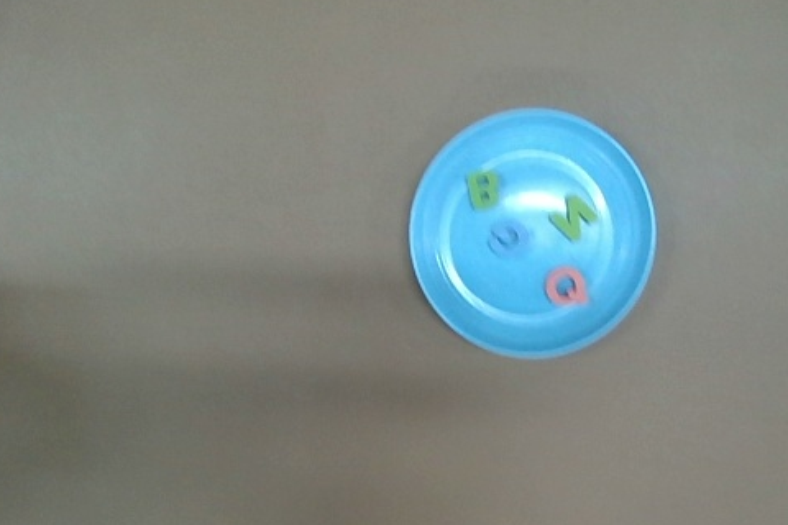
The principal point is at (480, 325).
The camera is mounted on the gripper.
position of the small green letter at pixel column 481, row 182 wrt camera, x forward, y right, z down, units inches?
(20.5, 0.1, -4.6)
